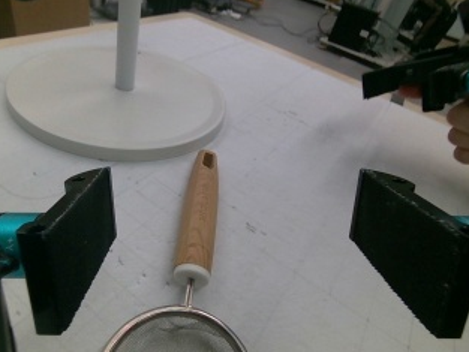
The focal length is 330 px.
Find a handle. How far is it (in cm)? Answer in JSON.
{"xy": [197, 237], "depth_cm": 18.9}
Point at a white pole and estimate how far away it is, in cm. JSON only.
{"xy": [126, 50], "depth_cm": 29.6}
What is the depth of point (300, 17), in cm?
361.3
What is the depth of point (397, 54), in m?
2.915
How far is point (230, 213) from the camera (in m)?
0.237
